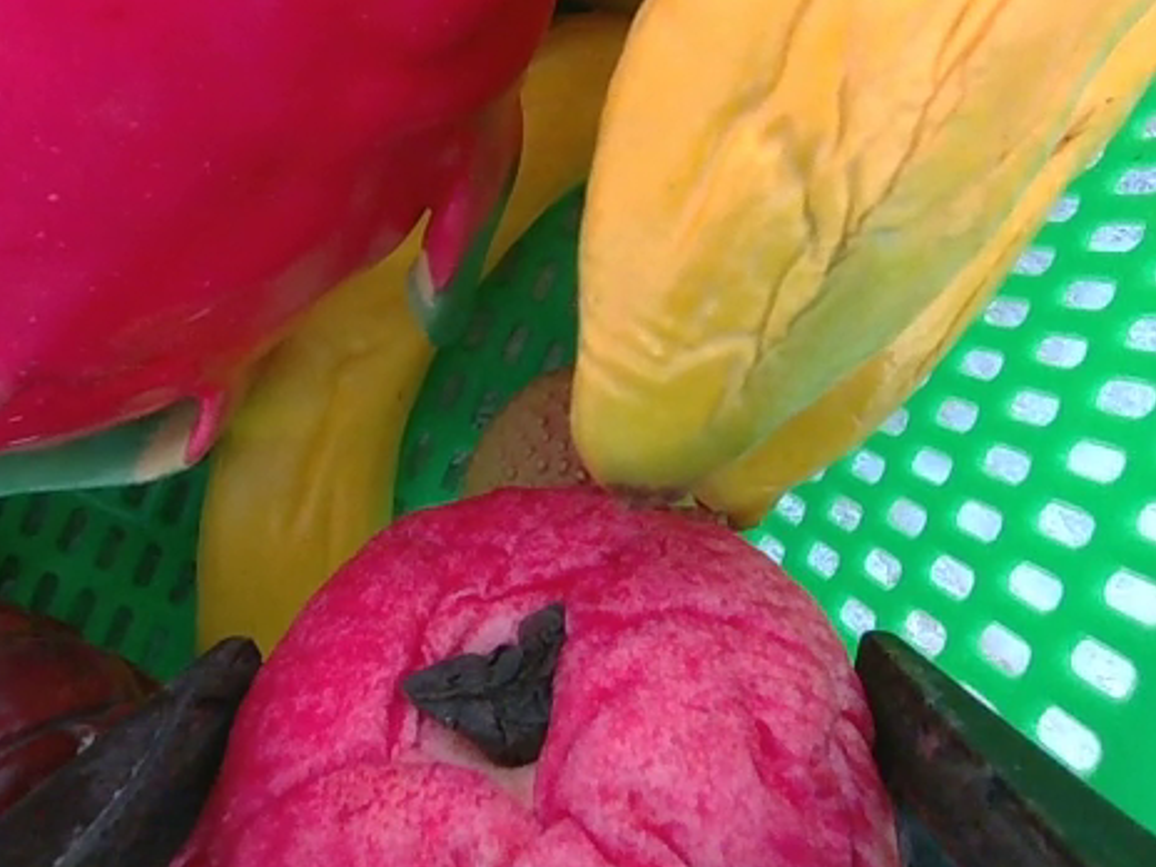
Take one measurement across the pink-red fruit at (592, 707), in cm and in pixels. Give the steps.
Physical span ≈ 5.0 cm
Opposite edges: (242, 707), (865, 707)
Apparent span = 865 - 242 = 623 px
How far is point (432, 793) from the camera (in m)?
0.065
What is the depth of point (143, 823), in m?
0.066
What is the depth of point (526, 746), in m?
0.069
